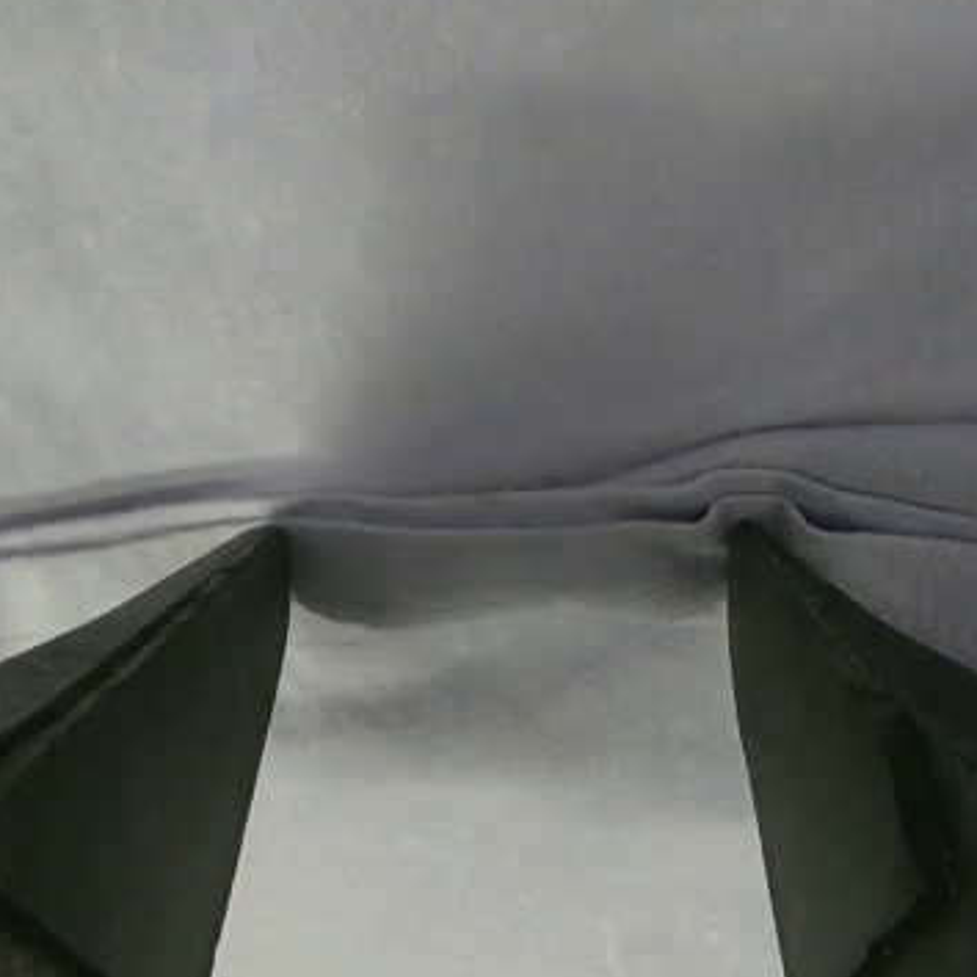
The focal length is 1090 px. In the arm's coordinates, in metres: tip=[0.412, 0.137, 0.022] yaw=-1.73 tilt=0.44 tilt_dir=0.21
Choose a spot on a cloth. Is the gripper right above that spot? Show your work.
Cloth: at (603, 161)
Spot straight below the gripper: (508, 536)
Error right in the picture ≈ 0.012 m
Error up in the picture ≈ 0.053 m
Picture right, in the arm's axes = (cos(yaw), sin(yaw)) = (cos(-1.73), sin(-1.73)) = (-0.159, -0.987)
Picture up, in the arm's axes = (-sin(yaw), cos(yaw)) = (0.987, -0.159)
Move = error right · picture right + error up · picture up = 0.012 · (-0.159, -0.987) + 0.053 · (0.987, -0.159) = (0.050, -0.020) m
Goal = tip + move = (0.412, 0.137) + (0.050, -0.020) = (0.462, 0.117) m
Distance to move = √(0.050² + (-0.020)²) = 0.054 m
Lined up (within 0.02 m)? 0.054 ≥ 0.02, so no
